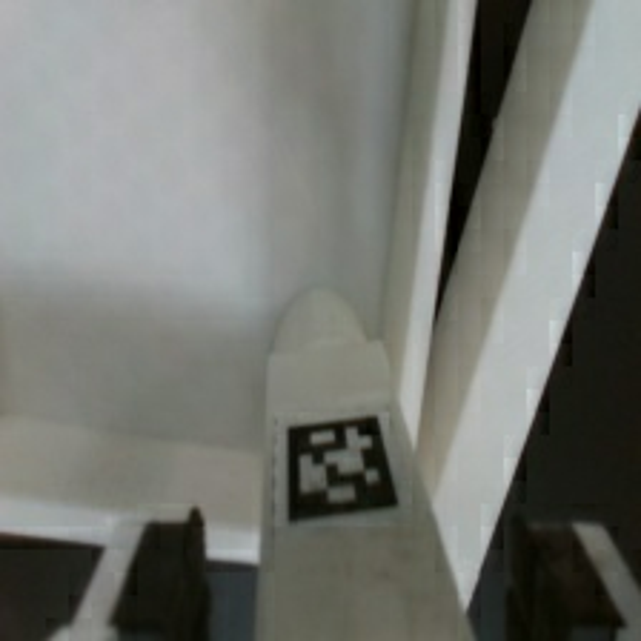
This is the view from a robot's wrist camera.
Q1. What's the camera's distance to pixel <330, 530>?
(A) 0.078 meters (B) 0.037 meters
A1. A

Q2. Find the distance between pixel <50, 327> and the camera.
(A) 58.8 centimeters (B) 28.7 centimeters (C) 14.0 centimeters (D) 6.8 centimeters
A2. C

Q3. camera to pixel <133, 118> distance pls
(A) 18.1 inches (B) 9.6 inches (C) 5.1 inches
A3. C

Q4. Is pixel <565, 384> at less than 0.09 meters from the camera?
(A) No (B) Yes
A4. A

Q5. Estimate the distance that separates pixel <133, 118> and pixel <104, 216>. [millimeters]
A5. 19 millimeters.

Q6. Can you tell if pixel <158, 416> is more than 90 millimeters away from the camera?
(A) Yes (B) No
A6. A

